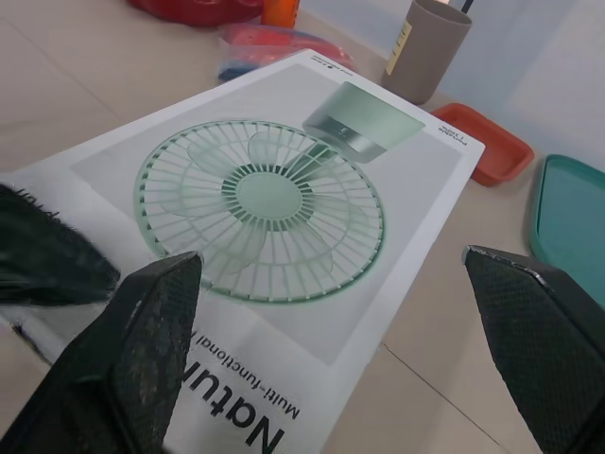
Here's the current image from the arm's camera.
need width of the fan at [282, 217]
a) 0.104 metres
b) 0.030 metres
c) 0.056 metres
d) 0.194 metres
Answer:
a)
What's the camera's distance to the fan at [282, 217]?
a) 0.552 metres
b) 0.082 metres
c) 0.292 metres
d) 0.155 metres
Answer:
d)
